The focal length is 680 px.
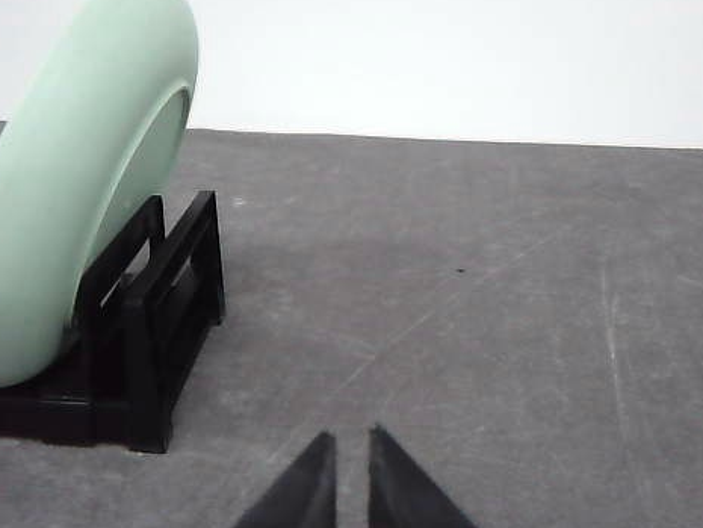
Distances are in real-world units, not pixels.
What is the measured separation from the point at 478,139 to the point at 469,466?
0.475 m

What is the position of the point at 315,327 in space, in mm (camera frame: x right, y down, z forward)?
(-21, 37, 391)

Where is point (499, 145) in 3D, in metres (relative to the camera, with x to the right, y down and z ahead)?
(0.150, -0.119, 0.697)

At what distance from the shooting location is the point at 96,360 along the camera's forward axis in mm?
293

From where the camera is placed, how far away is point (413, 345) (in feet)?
1.240

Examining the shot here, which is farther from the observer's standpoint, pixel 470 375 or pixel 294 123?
pixel 294 123

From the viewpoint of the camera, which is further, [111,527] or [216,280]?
[216,280]

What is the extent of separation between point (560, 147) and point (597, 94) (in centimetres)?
6.1

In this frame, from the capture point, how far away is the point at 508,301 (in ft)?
1.391

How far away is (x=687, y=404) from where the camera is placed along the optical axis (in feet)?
1.112

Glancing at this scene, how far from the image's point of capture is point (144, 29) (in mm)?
252

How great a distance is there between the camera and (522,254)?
481mm

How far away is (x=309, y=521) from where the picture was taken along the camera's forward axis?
89mm

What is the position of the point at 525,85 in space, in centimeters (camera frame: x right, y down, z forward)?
(17.2, -17.7, 68.7)

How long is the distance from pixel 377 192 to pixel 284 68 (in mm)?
195

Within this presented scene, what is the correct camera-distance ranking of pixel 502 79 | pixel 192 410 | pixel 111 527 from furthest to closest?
pixel 502 79
pixel 192 410
pixel 111 527

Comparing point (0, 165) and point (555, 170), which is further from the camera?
point (555, 170)

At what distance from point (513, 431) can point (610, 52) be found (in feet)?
1.588

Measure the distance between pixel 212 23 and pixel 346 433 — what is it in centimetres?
49.5

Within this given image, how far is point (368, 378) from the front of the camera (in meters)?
0.350

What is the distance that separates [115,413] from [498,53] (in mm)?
525

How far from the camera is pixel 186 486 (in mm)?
282

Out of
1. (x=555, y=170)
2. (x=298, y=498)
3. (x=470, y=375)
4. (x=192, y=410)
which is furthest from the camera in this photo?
(x=555, y=170)
